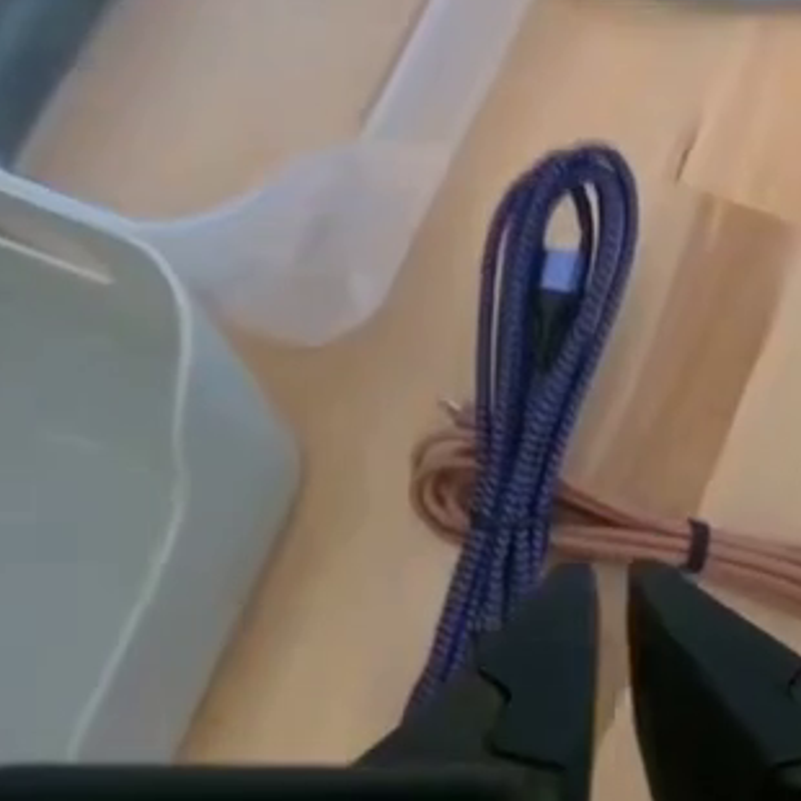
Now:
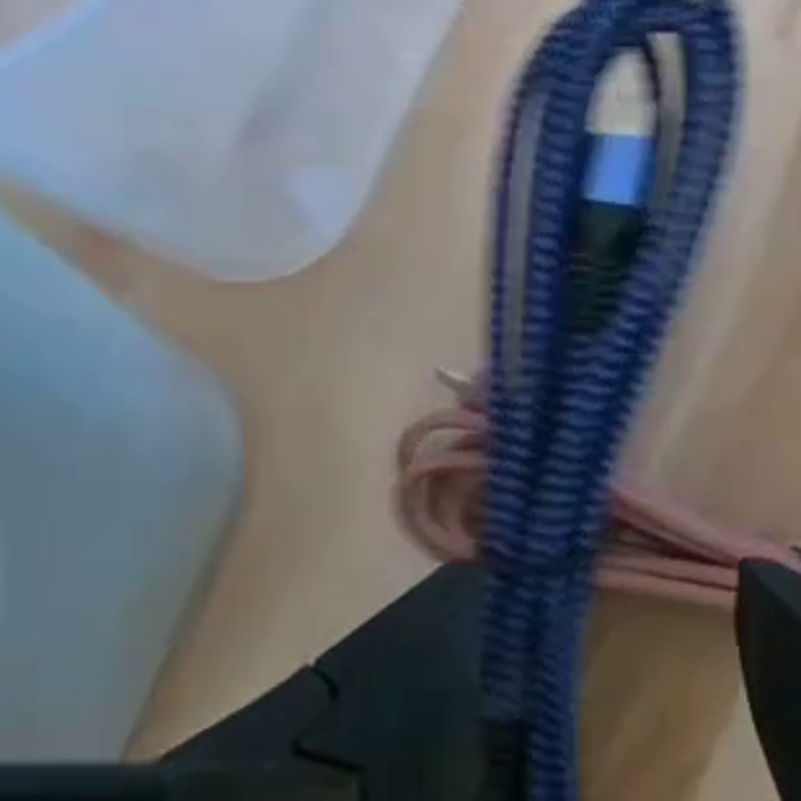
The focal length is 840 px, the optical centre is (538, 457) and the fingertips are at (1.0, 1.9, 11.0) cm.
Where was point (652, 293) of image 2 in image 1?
[583, 348]
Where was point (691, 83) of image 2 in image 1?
[603, 217]
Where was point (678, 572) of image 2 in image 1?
[608, 533]
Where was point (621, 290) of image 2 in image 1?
[563, 346]
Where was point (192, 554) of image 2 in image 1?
[266, 532]
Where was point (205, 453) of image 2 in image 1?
[277, 460]
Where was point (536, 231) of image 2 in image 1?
[508, 309]
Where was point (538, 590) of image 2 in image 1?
[510, 539]
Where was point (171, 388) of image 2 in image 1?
[264, 412]
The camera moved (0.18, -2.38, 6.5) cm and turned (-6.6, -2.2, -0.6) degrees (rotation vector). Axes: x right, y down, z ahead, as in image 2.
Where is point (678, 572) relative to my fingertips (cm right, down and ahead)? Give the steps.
In image 1: (608, 533)
Lens distortion: small
With the camera's turn undone = (608, 533) rotated by (6.6, 2.2, 0.6) degrees = (640, 437)
Disparity in y = 437 - 572 = -135 px
Pixels from centre = 437 - 457 = -20 px
Depth = (focal length × move down - pixels from centre × move ahead) / disparity = (840 × (-2.38) - (-20) × 6.5) / (-135) = (-1999.2 - (-130)) / (-135) = -1869.2 / (-135) = 13.8 cm
Right of the camera = (x - centre x) × depth / focal length = (678 - 538) × 13.8 / 840 = 2.3 cm
Down from the camera = (y - centre y) × depth / focal length = (572 - 457) × 13.8 / 840 = 1.9 cm
From the fingertips = (right, down, depth) - fingertips = (2.3, 1.9, 13.8) - (1.0, 1.9, 11.0) = (1.3, 0.0, 2.8) cm
Between the fingers? no
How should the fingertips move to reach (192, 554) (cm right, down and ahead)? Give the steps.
In image 1: (266, 532)
Lens distortion: small
With the camera's turn undone = (266, 532) rotated by (6.6, 2.2, 0.6) degrees = (302, 432)
Disparity in y = 432 - 554 = -122 px
Pixels from centre = 432 - 457 = -25 px
Depth = (focal length × move down - pixels from centre × move ahead) / disparity = (840 × (-2.38) - (-25) × 6.5) / (-122) = (-1999.2 - (-162.5)) / (-122) = -1836.7 / (-122) = 15.1 cm
Right of the camera = (x - centre x) × depth / focal length = (192 - 538) × 15.1 / 840 = -6.2 cm
Down from the camera = (y - centre y) × depth / focal length = (554 - 457) × 15.1 / 840 = 1.7 cm
From the fingertips = (right, down, depth) - fingertips = (-6.2, 1.7, 15.1) - (1.0, 1.9, 11.0) = (-7.2, -0.2, 4.1) cm
Between the fingers? no
